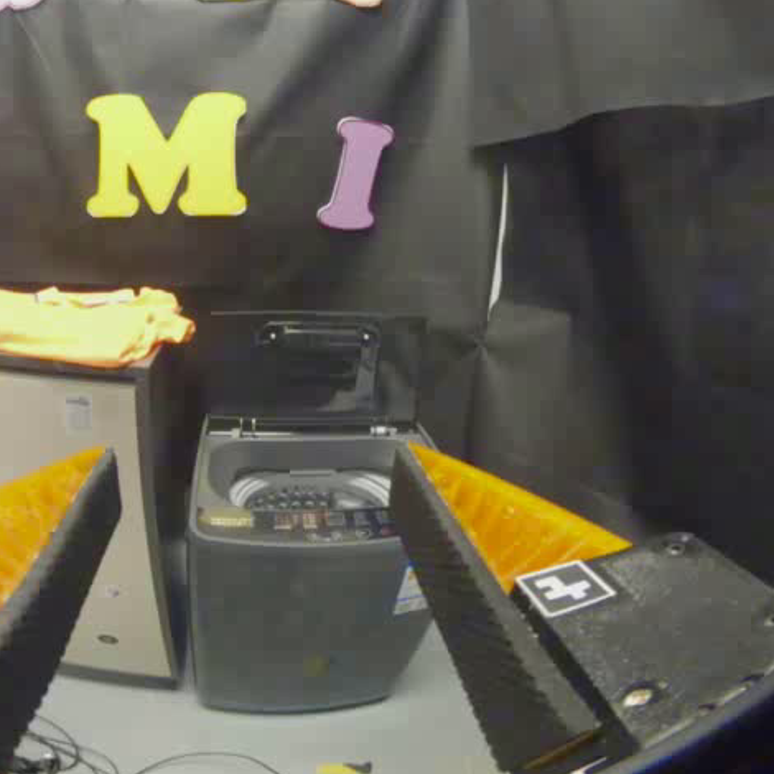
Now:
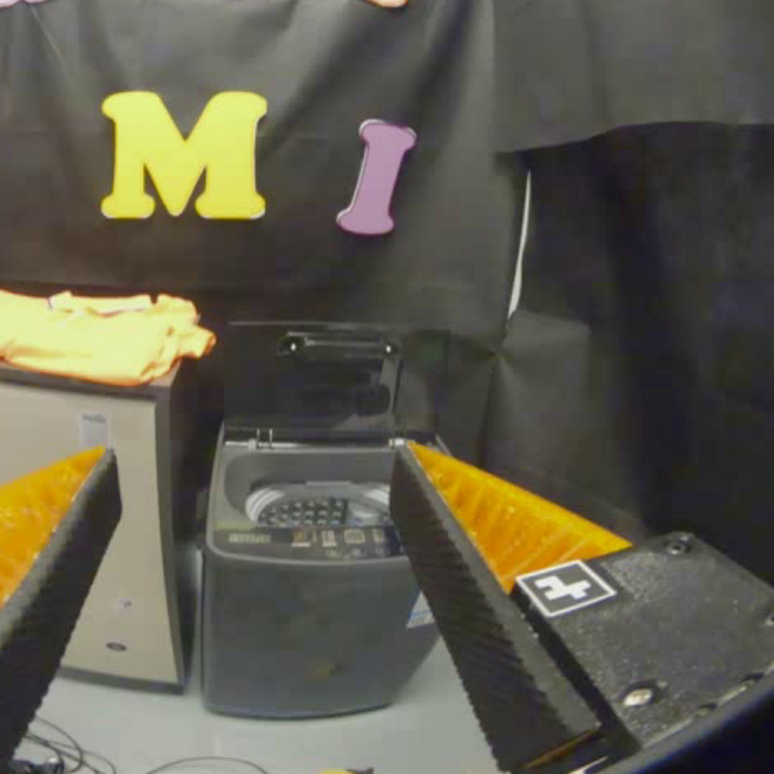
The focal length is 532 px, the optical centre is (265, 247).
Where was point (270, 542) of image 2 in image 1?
[252, 526]
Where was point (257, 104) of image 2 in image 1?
[237, 104]
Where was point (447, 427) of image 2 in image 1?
[431, 417]
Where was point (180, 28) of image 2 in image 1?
[161, 32]
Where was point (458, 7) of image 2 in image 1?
[433, 6]
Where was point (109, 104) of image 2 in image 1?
[93, 107]
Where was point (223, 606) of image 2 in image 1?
[211, 596]
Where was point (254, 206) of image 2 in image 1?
[235, 203]
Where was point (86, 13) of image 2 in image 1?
[70, 19]
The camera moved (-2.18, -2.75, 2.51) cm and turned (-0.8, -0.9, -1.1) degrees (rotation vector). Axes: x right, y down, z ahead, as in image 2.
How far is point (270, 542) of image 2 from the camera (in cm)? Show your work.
In image 1: (252, 526)
Lens distortion: too large to triangulate
Depth: about 58.4 cm
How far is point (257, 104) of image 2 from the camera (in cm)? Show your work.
In image 1: (237, 104)
Lens distortion: too large to triangulate
Depth: about 112.9 cm
